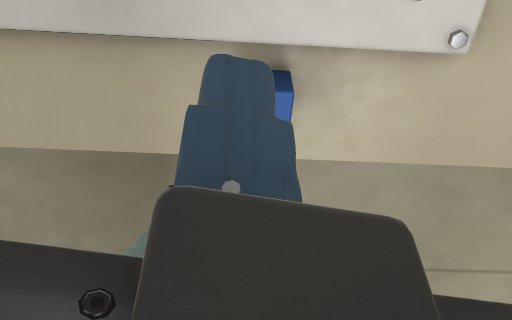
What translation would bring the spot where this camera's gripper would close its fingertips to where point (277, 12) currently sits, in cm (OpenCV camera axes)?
(2.0, -6.7, 13.5)

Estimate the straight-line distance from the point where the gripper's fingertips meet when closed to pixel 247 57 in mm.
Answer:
178

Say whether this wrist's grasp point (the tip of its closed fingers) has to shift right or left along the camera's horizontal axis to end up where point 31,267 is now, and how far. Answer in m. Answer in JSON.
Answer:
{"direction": "left", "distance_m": 0.024}

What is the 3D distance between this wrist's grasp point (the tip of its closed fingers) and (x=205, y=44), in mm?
176

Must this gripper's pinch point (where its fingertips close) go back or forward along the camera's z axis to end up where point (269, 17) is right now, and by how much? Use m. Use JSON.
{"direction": "forward", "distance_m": 0.136}

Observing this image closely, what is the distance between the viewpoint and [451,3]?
29.1 centimetres

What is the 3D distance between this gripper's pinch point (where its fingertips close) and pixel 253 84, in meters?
0.02

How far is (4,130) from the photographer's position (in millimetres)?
358

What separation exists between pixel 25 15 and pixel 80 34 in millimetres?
35

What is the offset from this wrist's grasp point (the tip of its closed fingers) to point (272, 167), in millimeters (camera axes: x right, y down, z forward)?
(11, 22, -46)

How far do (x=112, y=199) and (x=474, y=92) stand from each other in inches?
52.35

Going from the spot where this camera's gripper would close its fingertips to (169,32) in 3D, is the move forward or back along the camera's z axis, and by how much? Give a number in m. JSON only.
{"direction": "forward", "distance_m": 0.140}

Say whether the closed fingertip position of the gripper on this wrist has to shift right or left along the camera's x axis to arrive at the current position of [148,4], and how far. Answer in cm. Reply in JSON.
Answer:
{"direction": "left", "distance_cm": 5.5}

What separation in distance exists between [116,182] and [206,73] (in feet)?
4.62

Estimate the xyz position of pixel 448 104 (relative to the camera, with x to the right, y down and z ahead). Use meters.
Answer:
(0.139, -0.040, 0.354)

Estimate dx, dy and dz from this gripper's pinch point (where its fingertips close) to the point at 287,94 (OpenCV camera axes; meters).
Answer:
(0.027, -0.020, 0.152)

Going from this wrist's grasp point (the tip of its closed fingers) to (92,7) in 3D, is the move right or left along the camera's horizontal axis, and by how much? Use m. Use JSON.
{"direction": "left", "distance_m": 0.088}

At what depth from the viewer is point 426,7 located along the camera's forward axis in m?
0.29

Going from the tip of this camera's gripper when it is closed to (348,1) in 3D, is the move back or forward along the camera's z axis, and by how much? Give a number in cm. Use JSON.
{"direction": "forward", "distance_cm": 13.2}

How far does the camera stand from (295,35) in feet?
0.98
